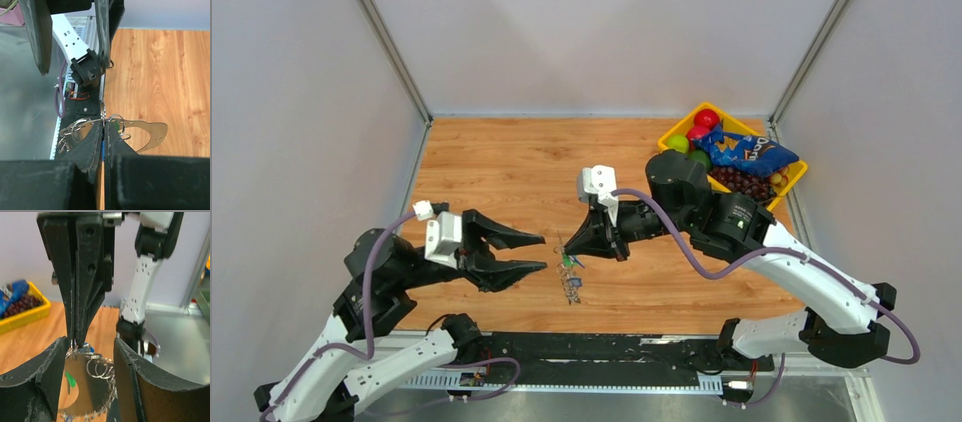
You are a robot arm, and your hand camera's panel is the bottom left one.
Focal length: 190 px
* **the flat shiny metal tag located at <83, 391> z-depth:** 0.206 m
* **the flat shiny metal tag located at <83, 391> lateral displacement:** left 0.006 m
